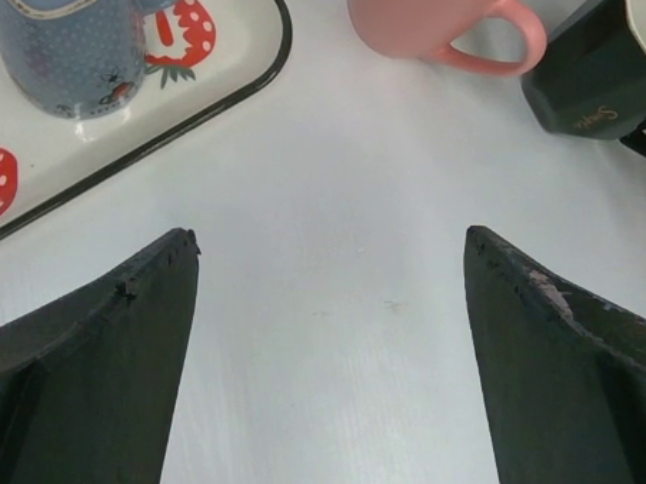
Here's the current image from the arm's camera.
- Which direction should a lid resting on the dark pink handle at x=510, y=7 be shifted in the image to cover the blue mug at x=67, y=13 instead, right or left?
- Left.
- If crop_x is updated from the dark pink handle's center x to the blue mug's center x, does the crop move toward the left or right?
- Left.
